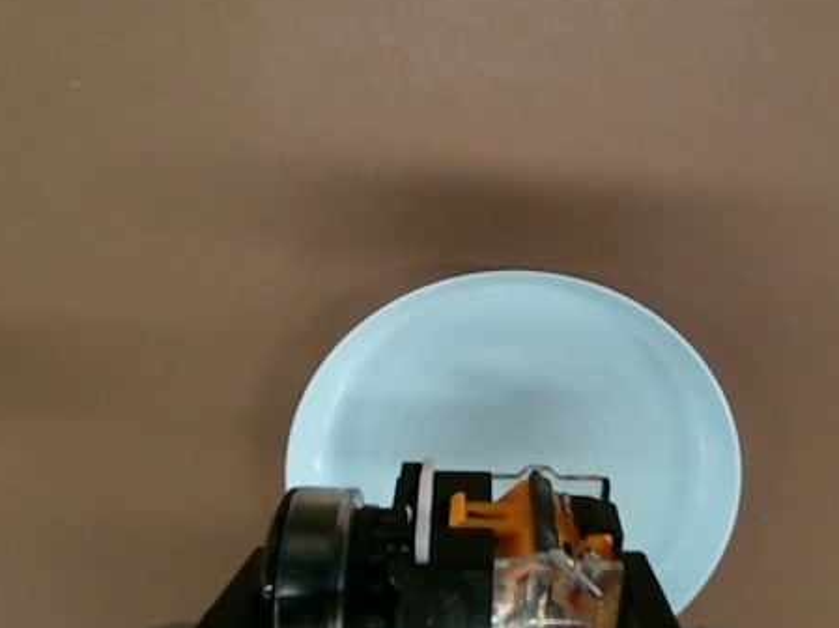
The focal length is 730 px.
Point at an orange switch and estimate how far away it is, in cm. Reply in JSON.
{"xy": [471, 584], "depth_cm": 12.9}
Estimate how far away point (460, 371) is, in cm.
29.4
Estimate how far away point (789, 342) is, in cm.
29.3
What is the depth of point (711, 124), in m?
0.269
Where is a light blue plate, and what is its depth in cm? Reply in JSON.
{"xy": [518, 408], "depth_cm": 29.9}
